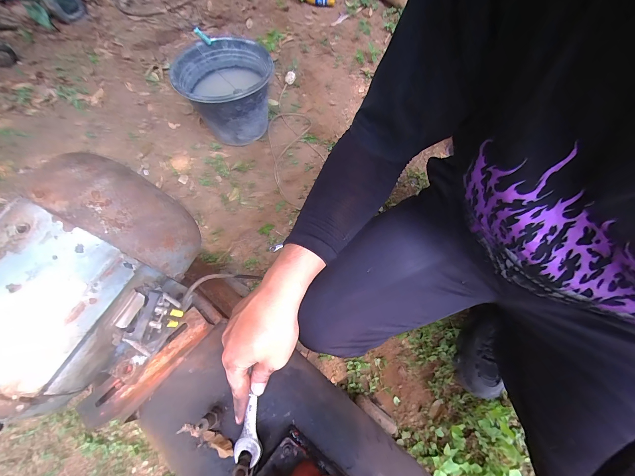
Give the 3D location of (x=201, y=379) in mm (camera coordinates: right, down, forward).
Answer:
(-159, 194, 369)

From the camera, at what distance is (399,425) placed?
602 mm

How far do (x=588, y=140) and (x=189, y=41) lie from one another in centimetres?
133.4

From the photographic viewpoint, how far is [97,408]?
31.4 centimetres

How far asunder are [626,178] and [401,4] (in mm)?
1206

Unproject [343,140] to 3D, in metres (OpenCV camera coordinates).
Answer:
(0.035, -0.130, 0.359)

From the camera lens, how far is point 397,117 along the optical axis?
289 mm

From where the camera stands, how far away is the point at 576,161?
213 mm

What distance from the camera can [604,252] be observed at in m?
0.242

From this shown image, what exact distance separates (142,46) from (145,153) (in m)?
0.483

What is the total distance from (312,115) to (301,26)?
41.7 cm

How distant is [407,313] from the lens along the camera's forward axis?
441 millimetres

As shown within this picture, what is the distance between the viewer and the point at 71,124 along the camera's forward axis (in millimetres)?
865

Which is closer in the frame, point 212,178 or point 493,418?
point 493,418

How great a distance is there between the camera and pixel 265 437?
344 millimetres

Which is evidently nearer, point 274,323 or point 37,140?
point 274,323

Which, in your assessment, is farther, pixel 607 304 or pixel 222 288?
pixel 222 288

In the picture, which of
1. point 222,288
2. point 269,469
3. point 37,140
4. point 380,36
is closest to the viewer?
point 269,469

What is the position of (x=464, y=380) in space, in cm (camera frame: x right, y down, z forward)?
(34.0, 32.9, 62.3)

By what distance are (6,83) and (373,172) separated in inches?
51.22

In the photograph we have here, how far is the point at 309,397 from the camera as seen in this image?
15.64 inches

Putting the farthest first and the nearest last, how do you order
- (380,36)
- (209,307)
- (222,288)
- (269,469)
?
(380,36) → (222,288) → (209,307) → (269,469)

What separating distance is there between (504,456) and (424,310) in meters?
0.396
